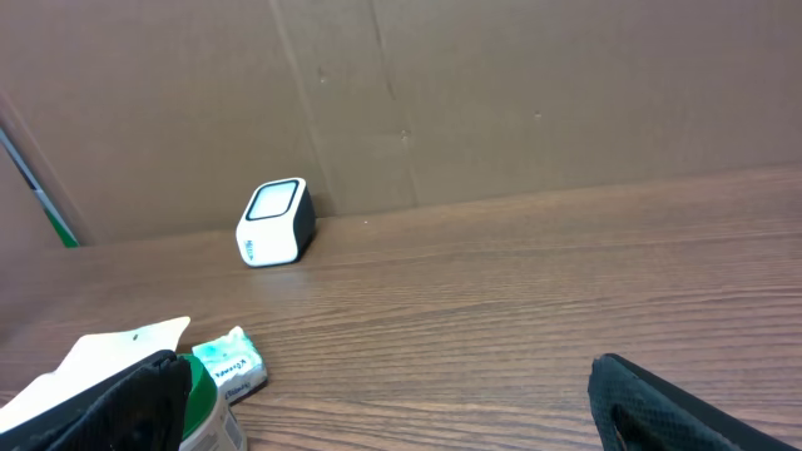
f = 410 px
The arm's lateral step to align the jaws with the barcode at (232, 430) is 4.7 inches left.
Depth-wise, along the approach, the Kleenex pack lies in front of the fingers by 8.5 inches.
For the fingertips to be even with the green lid, the arm must advance 4.7 inches.
Only counting the approach direction, the barcode at (232, 430) is forward of the fingertip plane by 5.1 inches.
Lining up the fingers on the green lid means moving them 5.0 inches left and 5.6 inches down.
To grasp the Kleenex pack, the jaws have to slide left.
As shown by the wrist cam, the gripper reaches the barcode at (232, 430) in aim by moving down.
